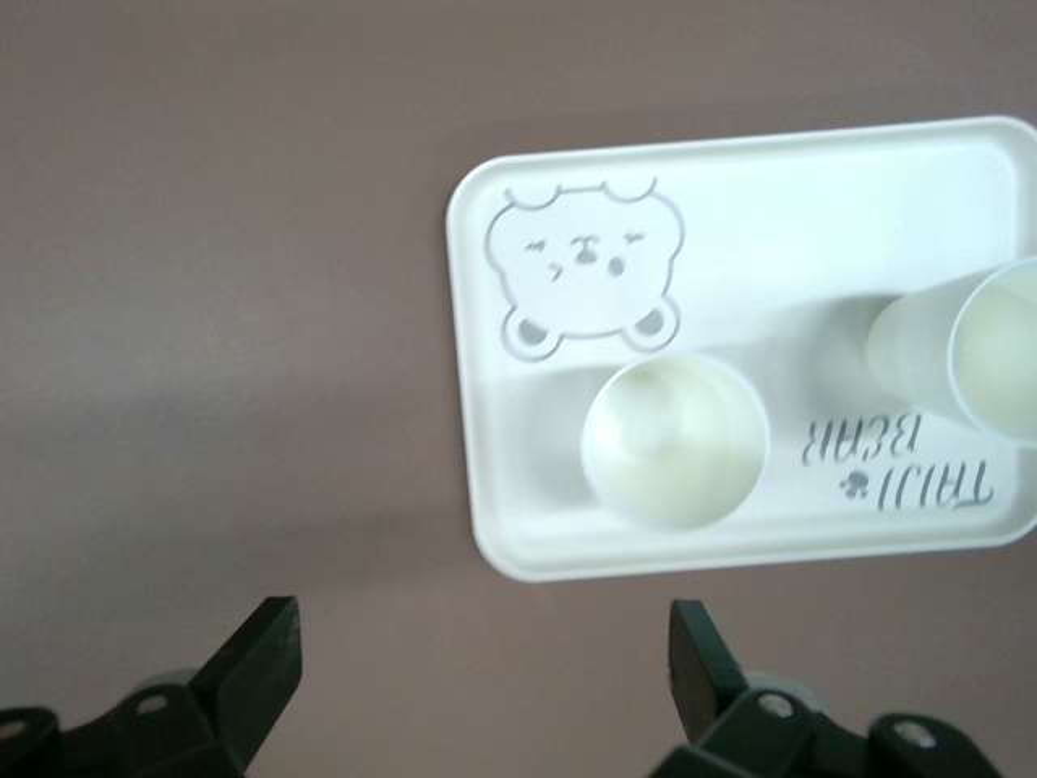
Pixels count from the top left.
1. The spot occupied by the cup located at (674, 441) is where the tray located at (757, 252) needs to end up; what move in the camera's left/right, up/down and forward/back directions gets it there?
0.041 m left / 0.100 m down / 0.011 m forward.
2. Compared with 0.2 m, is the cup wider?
Nope.
